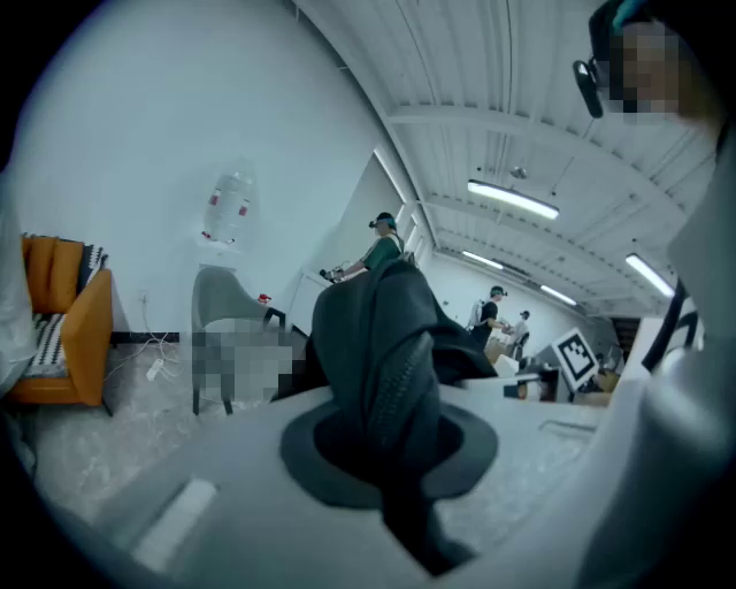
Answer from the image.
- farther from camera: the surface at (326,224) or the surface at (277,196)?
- the surface at (326,224)
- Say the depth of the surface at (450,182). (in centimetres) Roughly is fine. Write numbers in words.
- two hundred ninety-three centimetres
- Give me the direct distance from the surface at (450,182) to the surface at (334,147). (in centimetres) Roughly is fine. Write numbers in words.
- two hundred forty-three centimetres
